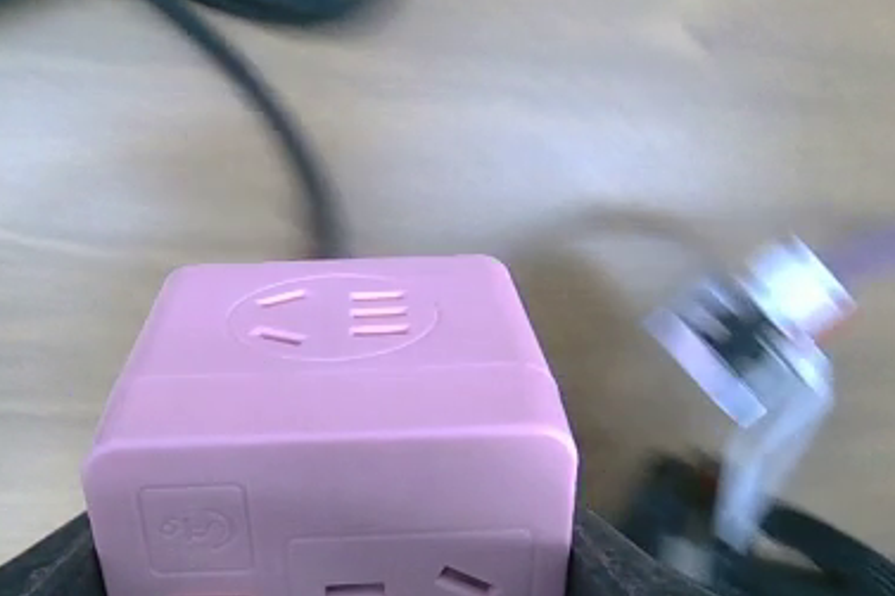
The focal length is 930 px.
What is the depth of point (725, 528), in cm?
26.8
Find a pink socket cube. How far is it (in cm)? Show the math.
Location: (333, 473)
Endpoints: (95, 531), (570, 510)
Span in pixels = √((570 - 95)² + (531 - 510)²) = 475 px
Physical span ≈ 5.7 cm
Distance = focal length × physical span / span in pixels = 930 × 5.7 / 475 = 11.2 cm
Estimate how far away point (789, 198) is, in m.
0.350
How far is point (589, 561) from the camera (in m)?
0.113
